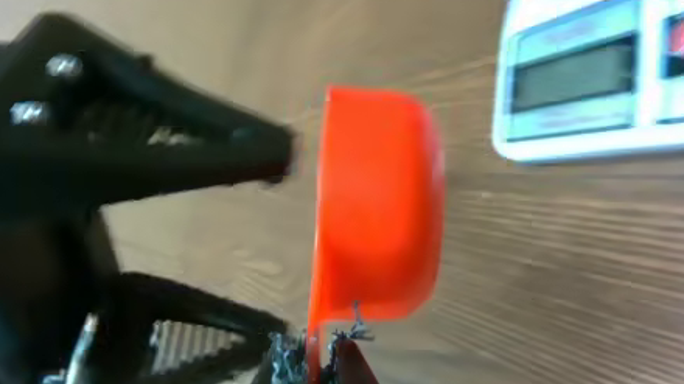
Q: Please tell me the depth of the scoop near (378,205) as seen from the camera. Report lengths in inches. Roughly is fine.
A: The camera is 4 in from the scoop near (378,205).
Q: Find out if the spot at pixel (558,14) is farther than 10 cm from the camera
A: yes
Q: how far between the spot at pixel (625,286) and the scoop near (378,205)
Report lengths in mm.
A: I'd say 140 mm.
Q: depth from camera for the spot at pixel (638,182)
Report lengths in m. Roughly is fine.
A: About 0.20 m.
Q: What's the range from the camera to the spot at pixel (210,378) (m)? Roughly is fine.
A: That's 0.19 m.
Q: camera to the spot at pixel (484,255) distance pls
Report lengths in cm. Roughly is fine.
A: Around 26 cm.
